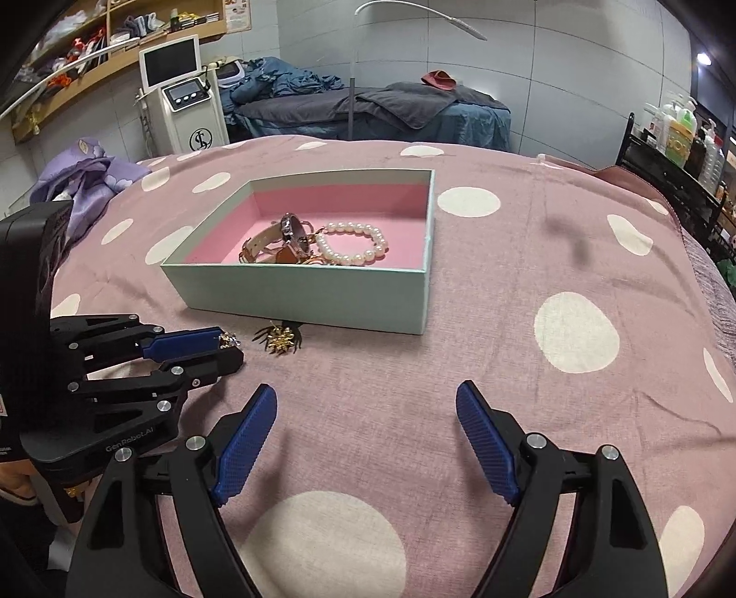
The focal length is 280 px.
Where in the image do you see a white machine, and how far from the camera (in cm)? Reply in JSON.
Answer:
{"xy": [186, 106], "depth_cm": 89.0}

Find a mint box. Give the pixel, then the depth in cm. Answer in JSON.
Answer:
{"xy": [299, 295], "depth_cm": 16.3}

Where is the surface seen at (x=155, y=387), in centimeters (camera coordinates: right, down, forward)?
(-10.1, 3.7, 10.2)

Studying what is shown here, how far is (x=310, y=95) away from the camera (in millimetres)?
1250

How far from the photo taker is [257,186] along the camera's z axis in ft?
0.889

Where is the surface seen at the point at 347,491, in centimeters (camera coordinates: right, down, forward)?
(-0.9, 8.0, 10.5)

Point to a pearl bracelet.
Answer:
(354, 244)

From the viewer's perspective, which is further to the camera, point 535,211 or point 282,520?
point 535,211

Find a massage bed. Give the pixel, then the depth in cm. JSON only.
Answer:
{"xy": [368, 111], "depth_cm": 72.7}

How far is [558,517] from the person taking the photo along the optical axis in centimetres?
7.8

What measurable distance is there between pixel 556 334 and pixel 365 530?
15.3cm

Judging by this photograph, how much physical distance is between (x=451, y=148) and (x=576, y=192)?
21.7cm

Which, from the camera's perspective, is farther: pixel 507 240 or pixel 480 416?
pixel 507 240

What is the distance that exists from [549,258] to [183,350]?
0.279 meters

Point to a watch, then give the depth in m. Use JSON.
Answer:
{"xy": [288, 242], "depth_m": 0.205}

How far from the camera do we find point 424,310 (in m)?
0.151

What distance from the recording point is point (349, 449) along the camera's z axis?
121 millimetres

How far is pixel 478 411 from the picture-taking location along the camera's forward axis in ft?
0.303

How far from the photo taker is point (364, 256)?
0.218 meters

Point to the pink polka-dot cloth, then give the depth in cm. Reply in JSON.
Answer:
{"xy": [529, 368], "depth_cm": 13.7}

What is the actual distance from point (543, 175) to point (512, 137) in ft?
3.570

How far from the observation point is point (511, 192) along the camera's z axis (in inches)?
10.82

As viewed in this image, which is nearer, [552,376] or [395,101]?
[552,376]
